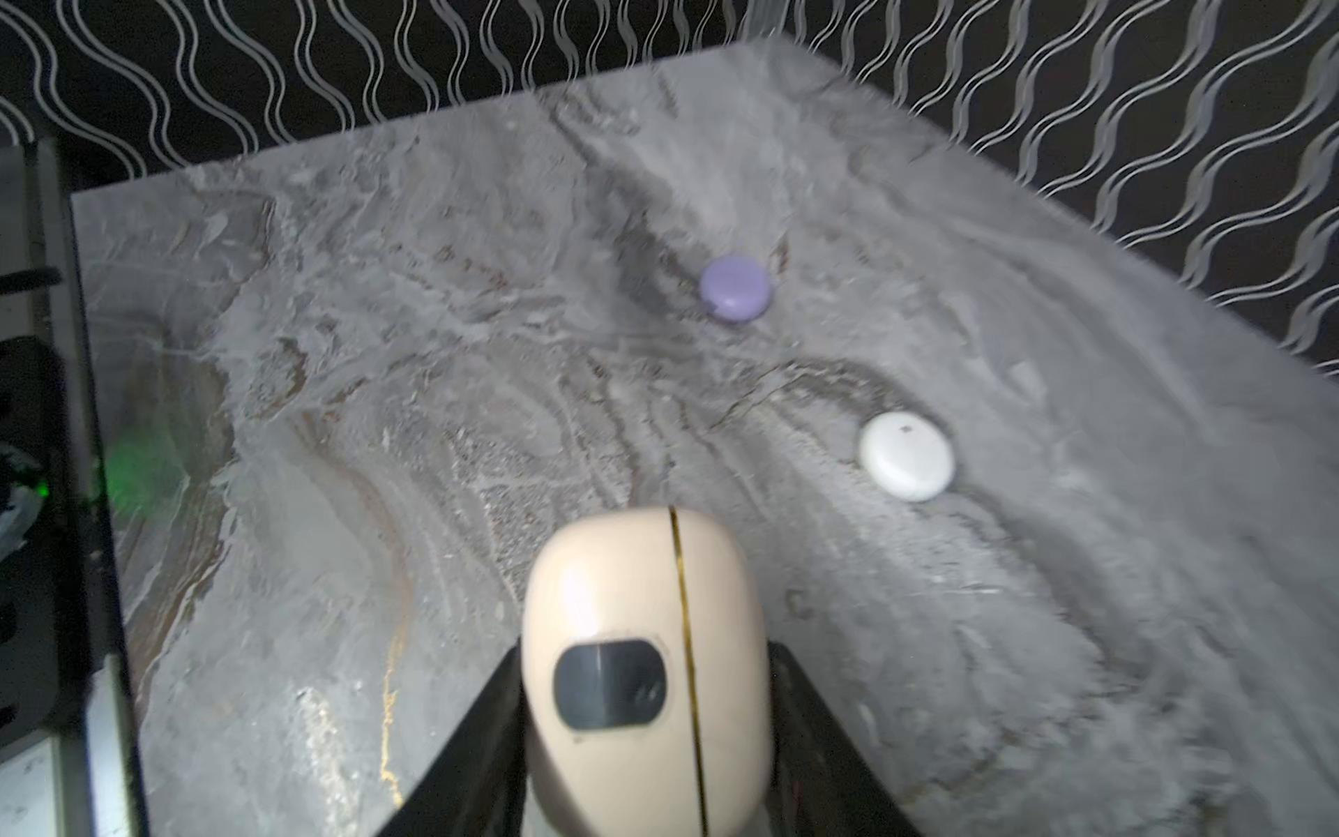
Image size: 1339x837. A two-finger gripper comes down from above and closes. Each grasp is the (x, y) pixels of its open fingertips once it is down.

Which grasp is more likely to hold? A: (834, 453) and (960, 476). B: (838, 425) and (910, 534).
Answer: A

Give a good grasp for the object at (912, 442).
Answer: [[849, 416], [948, 514]]

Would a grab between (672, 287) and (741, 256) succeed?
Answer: No

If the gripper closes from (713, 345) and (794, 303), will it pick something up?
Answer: No

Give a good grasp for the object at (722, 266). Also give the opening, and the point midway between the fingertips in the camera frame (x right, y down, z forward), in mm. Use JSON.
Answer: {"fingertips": [[685, 282], [780, 315]], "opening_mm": 69, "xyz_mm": [60, -71, 324]}

